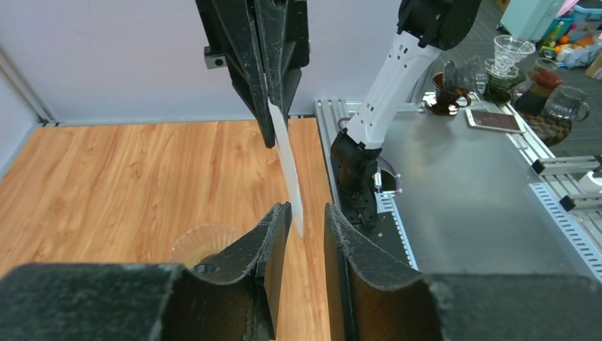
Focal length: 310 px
Current distance from fingertips to the paper near (282, 142)?
(a) 13 mm (b) 20 mm (c) 54 mm (d) 33 mm
(c)
